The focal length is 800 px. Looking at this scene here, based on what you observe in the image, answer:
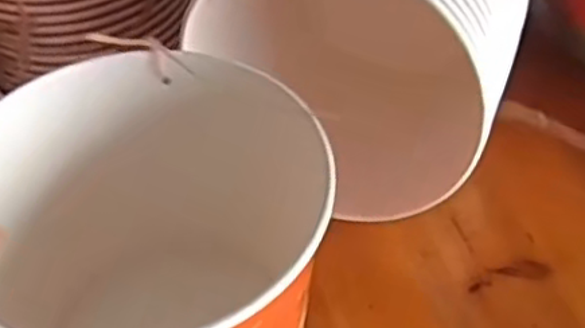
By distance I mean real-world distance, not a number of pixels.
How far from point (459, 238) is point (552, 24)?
200mm

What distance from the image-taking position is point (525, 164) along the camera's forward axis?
500mm

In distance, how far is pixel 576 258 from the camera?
1.485 ft

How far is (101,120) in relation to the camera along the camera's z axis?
39.2cm

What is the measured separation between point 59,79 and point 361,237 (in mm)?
192

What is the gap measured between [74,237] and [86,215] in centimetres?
1.5

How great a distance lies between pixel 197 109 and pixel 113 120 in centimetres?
4.1

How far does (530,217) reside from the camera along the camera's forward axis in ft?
1.561

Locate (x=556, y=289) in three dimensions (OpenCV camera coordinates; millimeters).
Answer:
(145, 69, 439)

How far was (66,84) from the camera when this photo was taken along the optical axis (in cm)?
37.7

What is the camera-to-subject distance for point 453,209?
48.3 cm

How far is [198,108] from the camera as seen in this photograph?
0.395 metres

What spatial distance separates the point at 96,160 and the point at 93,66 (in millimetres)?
52

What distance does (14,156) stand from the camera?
1.222ft

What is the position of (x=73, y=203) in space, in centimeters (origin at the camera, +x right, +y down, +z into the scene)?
(-11.4, 2.1, 41.7)

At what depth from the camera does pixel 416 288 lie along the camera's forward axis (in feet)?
1.447

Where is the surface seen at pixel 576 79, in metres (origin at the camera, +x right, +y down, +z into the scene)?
(0.200, -0.059, 0.571)
